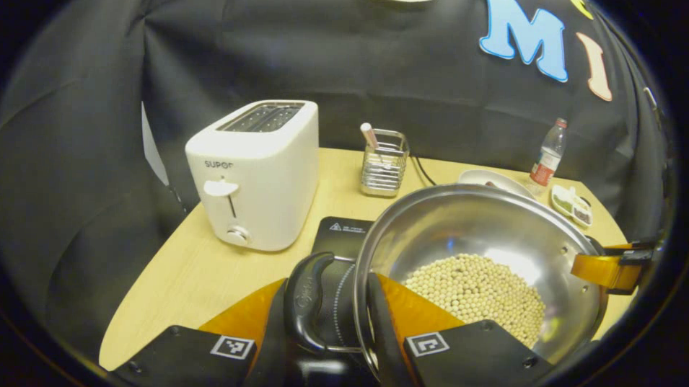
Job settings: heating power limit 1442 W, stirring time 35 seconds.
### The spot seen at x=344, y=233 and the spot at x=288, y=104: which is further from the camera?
the spot at x=288, y=104

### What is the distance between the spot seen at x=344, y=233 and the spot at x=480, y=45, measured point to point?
58.3 centimetres

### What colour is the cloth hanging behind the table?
The cloth behind the table is black.

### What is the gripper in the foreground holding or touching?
A metal pan's black handle

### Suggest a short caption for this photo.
Robot grippers handling a pan of pale beans

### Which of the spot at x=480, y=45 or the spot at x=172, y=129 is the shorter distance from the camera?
the spot at x=480, y=45

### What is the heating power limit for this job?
The heating power limit is 1442 W.

